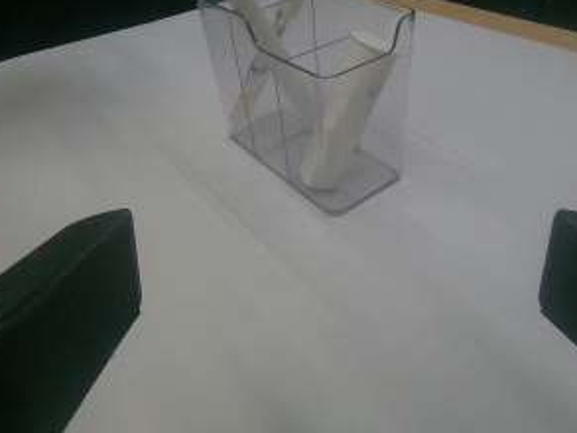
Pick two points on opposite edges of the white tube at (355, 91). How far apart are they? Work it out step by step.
Real span ≈ 8.7 cm
Opposite edges: (316, 187), (377, 38)
Span in the image = √((377 - 316)² + (187 - 38)²) = 161 px
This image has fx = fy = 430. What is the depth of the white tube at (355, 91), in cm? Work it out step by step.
Distance = focal length · real span / span in the image = 430 · 8.7 / 161 = 23.2 cm
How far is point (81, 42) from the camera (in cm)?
52.7
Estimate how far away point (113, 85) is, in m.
0.421
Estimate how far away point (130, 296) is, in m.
0.082
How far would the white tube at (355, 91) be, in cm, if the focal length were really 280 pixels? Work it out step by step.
Distance = focal length · real span / span in the image = 280 · 8.7 / 161 = 15.1 cm
